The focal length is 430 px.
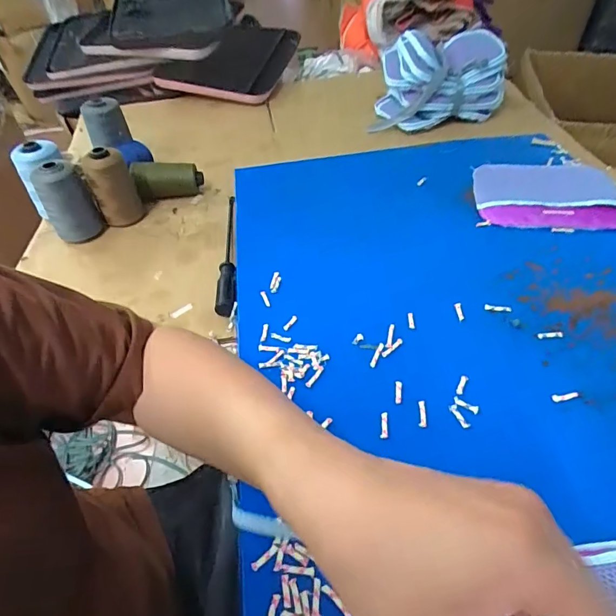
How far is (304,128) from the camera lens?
101.8 centimetres

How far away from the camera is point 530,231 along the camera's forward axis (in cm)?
58.2

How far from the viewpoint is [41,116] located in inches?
89.89

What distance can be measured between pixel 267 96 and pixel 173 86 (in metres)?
0.217

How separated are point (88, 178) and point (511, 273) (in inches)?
23.60

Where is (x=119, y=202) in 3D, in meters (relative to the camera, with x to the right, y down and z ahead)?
(-0.290, -0.161, 0.659)

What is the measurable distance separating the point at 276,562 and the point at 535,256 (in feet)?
1.519

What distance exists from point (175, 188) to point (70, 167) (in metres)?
0.160

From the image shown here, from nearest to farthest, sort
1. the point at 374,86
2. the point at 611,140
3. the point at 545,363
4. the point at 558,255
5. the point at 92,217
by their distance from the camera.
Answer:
1. the point at 545,363
2. the point at 558,255
3. the point at 92,217
4. the point at 611,140
5. the point at 374,86

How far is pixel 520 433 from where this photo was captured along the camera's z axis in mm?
395

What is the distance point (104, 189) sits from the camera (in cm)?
64.2

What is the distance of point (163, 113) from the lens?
96.0 centimetres

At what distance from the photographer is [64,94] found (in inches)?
39.60

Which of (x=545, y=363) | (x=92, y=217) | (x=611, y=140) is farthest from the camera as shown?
(x=611, y=140)

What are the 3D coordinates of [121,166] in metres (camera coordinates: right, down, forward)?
(-0.279, -0.212, 0.643)

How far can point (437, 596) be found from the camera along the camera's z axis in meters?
0.152

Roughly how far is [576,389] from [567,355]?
0.040 meters

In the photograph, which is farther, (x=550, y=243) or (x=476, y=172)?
(x=476, y=172)

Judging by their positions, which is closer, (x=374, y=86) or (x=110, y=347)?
(x=110, y=347)

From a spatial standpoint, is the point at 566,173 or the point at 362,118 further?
the point at 362,118

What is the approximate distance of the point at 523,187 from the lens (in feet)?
2.134

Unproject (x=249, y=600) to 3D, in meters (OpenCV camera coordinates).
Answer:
(-0.043, 0.216, 0.318)

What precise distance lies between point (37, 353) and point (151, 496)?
0.258 metres
